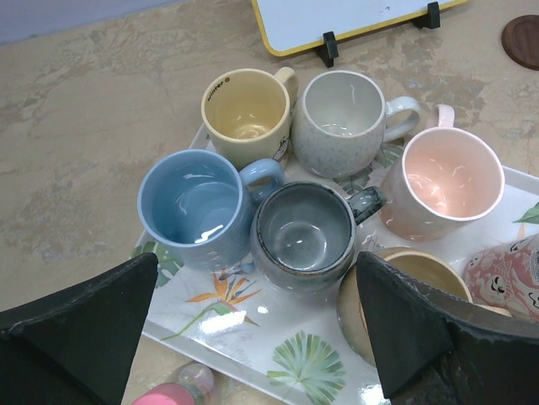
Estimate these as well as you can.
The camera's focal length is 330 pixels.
What's the camera's distance to the leaf-print tray at (270,337), in millimeters? Just the number.
320
Tell the distance of the fingers tips to the off-white cup at (248,103). (Unit: millimeters) Just the number.
229
Tell me the gap between the fingertips and the blue cup at (195,204). (Unit: millimeters) Just the number.
218
